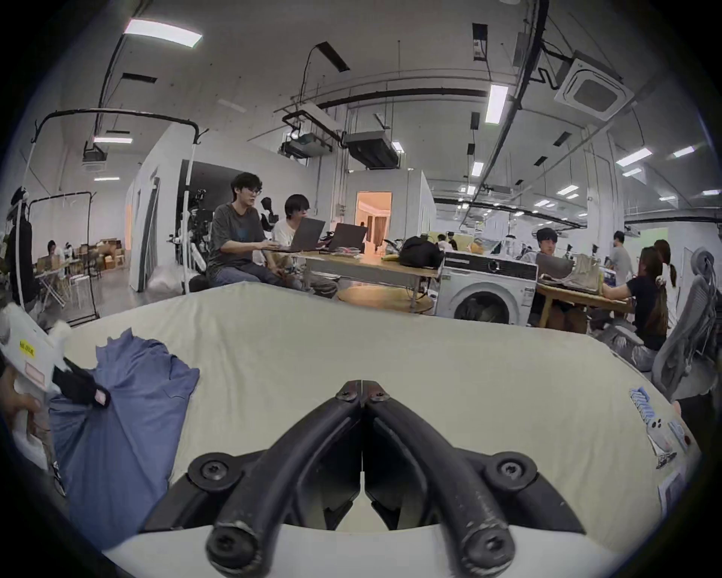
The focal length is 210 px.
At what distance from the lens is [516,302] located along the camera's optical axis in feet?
3.378

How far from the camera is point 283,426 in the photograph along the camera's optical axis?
27.7cm

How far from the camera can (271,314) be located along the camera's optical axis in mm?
744

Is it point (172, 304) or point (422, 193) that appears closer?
point (172, 304)

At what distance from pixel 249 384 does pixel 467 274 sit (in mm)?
1154

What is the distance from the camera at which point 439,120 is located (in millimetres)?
4925

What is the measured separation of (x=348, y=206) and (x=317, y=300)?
5.888 meters

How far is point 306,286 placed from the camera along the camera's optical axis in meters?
1.564

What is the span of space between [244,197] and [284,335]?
1.296 metres

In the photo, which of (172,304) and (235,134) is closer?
(172,304)

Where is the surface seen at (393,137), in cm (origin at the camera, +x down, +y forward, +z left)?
(-497.3, 584.2, -108.7)

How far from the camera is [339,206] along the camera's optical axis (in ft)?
20.049

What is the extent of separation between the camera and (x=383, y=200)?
6.143 m

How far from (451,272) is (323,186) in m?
5.747

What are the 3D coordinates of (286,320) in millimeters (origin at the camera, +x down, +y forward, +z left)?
(107, 703, 255)

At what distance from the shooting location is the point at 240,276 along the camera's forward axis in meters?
1.321

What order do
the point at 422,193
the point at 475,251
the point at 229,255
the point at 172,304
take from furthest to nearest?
the point at 422,193 > the point at 229,255 > the point at 475,251 > the point at 172,304

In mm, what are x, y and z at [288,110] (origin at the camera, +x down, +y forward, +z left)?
(-4525, 3949, 1813)

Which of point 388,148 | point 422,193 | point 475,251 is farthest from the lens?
point 422,193

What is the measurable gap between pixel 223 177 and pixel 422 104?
5.517 metres

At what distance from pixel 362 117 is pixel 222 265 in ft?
21.405

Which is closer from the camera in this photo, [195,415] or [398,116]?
[195,415]

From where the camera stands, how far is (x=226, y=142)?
3.350 m
